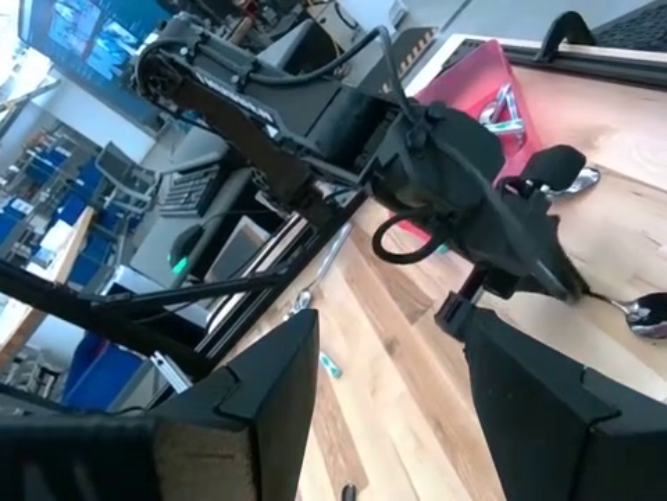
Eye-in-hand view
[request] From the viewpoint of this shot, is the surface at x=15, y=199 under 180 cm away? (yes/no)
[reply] no
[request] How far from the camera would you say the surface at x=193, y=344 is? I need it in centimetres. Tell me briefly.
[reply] Looking through the camera, the surface at x=193, y=344 is about 91.2 cm away.
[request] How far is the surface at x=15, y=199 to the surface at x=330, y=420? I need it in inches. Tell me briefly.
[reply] The surface at x=330, y=420 lies at a distance from the surface at x=15, y=199 of about 181.4 in.
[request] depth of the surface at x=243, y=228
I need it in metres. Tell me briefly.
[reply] From where the picture was taken, the surface at x=243, y=228 is about 1.095 m away.
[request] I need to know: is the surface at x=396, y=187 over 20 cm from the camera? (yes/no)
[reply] yes
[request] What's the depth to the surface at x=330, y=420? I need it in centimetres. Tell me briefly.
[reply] The camera is separated from the surface at x=330, y=420 by 54.0 cm.
